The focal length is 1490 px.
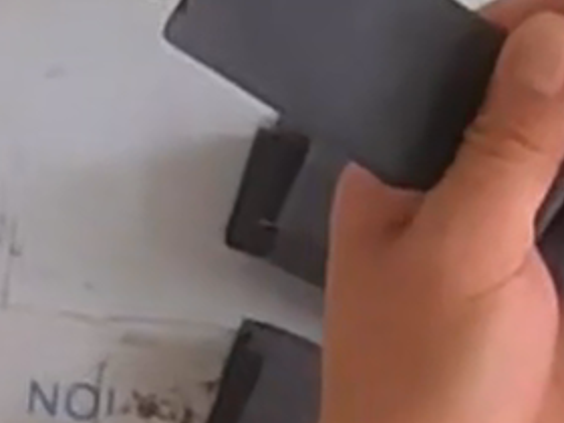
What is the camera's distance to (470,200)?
1.083ft

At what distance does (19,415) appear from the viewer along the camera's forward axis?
0.51 m

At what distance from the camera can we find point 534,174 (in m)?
0.33

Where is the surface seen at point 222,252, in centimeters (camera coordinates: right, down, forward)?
(-2.1, 1.5, 52.3)

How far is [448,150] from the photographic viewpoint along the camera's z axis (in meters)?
0.34

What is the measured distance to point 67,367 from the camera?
0.52 m

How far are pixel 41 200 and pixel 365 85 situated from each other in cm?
21.7

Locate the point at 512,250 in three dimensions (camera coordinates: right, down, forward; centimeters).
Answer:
(5.0, 0.9, 32.7)

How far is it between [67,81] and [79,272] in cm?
7.1

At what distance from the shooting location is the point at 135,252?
52.5cm

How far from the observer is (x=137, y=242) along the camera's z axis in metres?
0.53

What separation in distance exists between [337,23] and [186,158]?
0.666 ft

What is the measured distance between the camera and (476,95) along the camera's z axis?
0.34 m

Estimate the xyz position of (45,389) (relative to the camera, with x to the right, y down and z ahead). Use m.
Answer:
(-0.082, 0.062, 0.511)

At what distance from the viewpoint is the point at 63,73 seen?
541 mm

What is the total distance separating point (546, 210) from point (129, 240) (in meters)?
0.22
